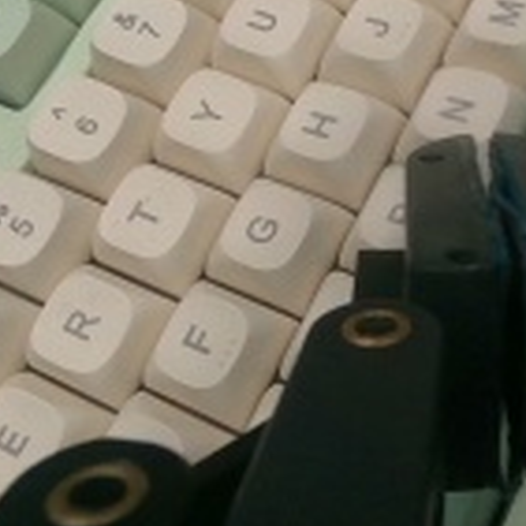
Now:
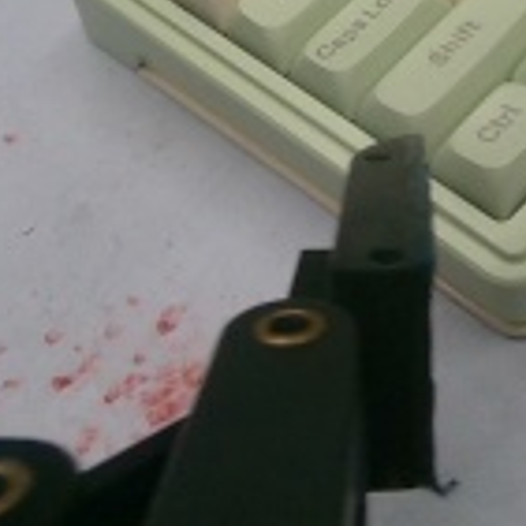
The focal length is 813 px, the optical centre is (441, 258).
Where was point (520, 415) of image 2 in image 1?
out of view
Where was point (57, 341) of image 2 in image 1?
out of view
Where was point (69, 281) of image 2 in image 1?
out of view
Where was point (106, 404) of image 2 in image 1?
out of view
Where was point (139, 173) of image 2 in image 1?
out of view
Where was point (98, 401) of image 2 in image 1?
out of view
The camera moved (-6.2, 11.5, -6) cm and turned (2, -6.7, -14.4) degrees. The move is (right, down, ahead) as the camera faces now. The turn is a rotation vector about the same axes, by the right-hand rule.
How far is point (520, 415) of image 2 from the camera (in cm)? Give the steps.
In image 1: out of view, so can't triangulate
Depth by eye ≈ 14.7 cm
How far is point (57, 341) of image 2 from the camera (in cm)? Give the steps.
In image 1: out of view, so can't triangulate
Depth by eye ≈ 17.2 cm
